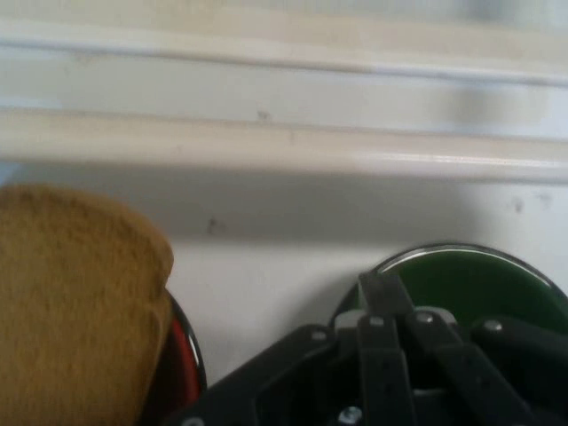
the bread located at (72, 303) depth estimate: 0.237 meters
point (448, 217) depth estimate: 0.348 meters
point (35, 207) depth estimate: 0.227 meters
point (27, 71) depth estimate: 0.325 meters
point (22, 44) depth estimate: 0.327 meters
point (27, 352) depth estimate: 0.242 meters
